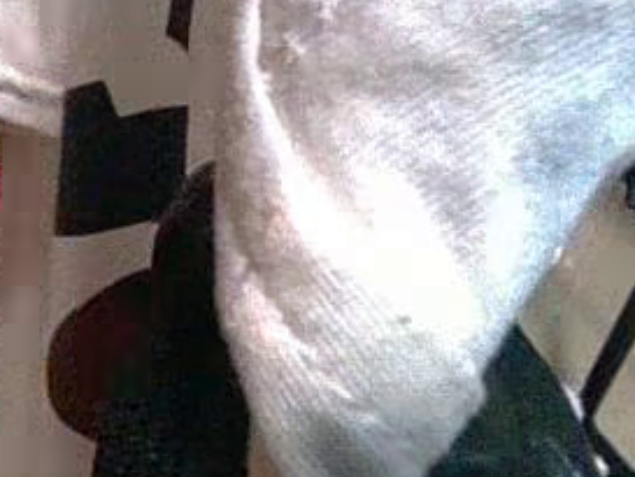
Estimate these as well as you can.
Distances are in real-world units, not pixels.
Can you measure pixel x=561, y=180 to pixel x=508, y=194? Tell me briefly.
Estimated: 0.4 cm.
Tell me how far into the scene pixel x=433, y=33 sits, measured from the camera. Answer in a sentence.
That's 5.8 cm.
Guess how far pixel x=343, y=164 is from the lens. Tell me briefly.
5.8 cm or so.
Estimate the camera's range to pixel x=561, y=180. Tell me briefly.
Roughly 6.1 cm.
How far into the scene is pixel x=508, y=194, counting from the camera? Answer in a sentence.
That's 6.0 cm.
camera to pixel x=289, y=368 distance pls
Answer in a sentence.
It's about 5.8 cm away.
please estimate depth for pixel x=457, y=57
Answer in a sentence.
It's 5.8 cm away.
